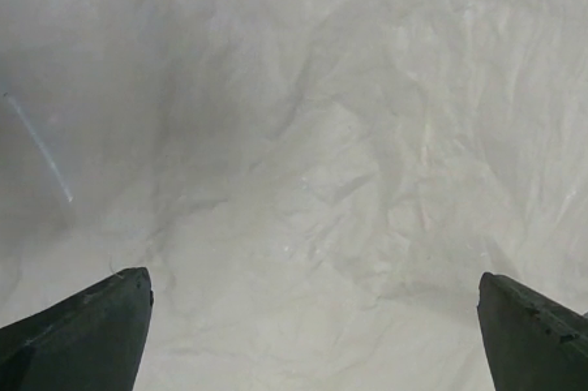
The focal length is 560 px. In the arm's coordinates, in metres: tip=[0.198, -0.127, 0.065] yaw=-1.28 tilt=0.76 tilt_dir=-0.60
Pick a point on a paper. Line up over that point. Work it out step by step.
Paper: at (369, 97)
Spot straight below the gripper: (209, 205)
Offset right in the image ≈ 0.070 m
Offset up in the image ≈ 0.027 m
Image right, in the arm's axes = (cos(yaw), sin(yaw)) = (cos(-1.28), sin(-1.28)) = (0.287, -0.958)
Image up, in the arm's axes = (-sin(yaw), cos(yaw)) = (0.958, 0.287)
Move = offset right × image right + offset up × image up = 0.070 × (0.287, -0.958) + 0.027 × (0.958, 0.287) = (0.046, -0.059) m
Goal = tip + move = (0.198, -0.127) + (0.046, -0.059) = (0.244, -0.186) m
Distance to move = √(0.046² + (-0.059)²) = 0.075 m
Lined up already (within 0.02 m)? 0.075 ≥ 0.02, so no
